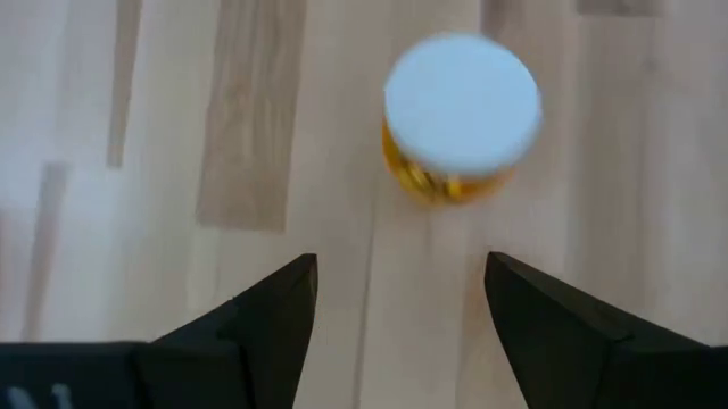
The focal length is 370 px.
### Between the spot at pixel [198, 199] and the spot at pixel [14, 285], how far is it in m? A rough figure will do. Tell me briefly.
Around 0.11 meters, point to point.

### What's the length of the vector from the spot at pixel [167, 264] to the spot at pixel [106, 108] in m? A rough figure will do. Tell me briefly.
Roughly 0.09 meters.

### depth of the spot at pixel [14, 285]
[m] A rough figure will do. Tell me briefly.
About 0.19 meters.

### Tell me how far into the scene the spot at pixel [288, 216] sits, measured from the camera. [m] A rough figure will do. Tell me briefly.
Around 0.18 meters.

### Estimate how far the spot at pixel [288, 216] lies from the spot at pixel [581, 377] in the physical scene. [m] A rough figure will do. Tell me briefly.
Roughly 0.14 meters in a straight line.

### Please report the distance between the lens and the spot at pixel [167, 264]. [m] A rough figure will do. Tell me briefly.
0.18 meters from the camera.

